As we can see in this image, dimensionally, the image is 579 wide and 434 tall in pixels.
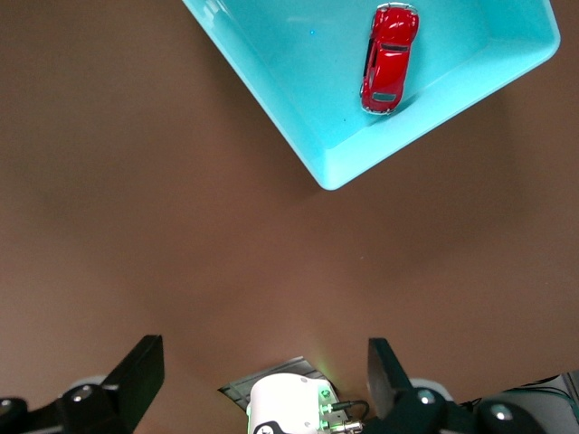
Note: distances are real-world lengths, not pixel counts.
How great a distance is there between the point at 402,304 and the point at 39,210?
22.65 inches

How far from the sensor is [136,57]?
40.5cm

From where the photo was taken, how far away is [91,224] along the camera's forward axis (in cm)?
51.9

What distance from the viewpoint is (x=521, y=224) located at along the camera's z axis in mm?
489

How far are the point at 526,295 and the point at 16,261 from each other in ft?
2.685

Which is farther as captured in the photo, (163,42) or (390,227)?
(390,227)

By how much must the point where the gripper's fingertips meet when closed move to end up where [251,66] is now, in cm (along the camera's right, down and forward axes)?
(-3.0, -21.4, 19.1)

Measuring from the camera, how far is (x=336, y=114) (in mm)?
426

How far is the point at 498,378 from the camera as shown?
2.116ft

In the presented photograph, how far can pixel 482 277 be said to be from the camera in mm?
536

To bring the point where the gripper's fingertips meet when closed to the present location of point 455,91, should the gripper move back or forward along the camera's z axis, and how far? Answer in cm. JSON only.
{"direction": "forward", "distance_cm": 18.8}

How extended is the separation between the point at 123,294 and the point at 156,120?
1.017ft

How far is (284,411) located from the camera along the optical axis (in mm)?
596

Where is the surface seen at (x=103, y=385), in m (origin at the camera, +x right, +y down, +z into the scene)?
(-0.062, 0.055, 0.114)

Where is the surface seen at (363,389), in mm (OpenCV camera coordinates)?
(139, 332, 677)

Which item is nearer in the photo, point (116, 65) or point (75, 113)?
point (116, 65)

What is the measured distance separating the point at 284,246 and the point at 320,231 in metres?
0.060

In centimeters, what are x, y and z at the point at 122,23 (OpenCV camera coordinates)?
(-18.9, -21.9, 38.8)

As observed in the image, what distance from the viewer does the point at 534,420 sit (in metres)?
0.094

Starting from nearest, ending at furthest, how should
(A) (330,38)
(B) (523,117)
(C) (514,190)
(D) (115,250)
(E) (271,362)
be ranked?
(A) (330,38), (B) (523,117), (C) (514,190), (D) (115,250), (E) (271,362)

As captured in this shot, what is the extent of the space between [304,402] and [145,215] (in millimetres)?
418

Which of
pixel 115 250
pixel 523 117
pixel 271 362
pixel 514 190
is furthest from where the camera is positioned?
pixel 271 362

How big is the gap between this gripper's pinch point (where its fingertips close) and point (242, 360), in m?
0.534

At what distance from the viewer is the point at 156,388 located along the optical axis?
0.144 metres

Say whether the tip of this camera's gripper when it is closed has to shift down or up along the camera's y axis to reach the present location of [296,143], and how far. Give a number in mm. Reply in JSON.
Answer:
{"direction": "up", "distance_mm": 136}

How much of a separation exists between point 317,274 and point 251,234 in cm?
12.2

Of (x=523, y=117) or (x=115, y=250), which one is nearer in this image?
(x=523, y=117)
